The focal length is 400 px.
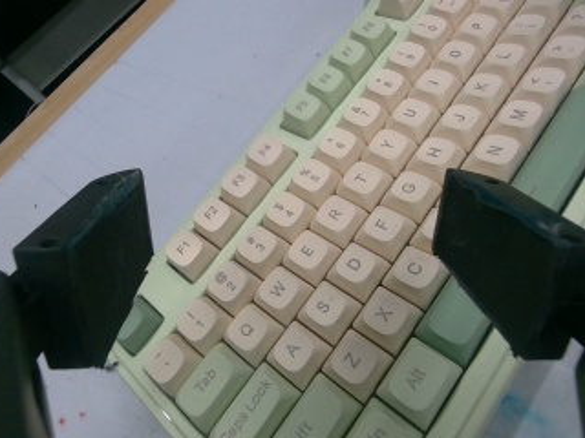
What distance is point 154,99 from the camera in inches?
11.99

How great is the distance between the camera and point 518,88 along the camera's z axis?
0.166 metres

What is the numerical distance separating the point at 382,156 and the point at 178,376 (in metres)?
0.118

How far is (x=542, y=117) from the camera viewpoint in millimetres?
155

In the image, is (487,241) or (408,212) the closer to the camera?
(487,241)

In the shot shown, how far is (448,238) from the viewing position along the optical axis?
3.90 inches

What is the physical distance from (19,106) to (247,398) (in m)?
1.651

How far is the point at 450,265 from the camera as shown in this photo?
0.323 feet

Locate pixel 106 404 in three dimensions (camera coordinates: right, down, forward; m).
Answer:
(-0.089, 0.089, 0.185)

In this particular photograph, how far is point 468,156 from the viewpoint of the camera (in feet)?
0.527

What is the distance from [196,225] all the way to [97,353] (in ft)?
0.328

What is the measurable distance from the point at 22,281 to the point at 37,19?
1655mm

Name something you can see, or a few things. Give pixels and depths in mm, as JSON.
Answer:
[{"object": "keyboard", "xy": [342, 239], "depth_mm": 157}]

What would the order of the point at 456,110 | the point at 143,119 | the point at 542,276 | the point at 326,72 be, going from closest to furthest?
1. the point at 542,276
2. the point at 456,110
3. the point at 326,72
4. the point at 143,119

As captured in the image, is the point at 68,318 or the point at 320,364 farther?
the point at 320,364

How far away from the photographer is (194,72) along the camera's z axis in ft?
1.001

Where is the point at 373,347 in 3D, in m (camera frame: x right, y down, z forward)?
(0.027, 0.042, 0.132)

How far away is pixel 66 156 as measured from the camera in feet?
1.006
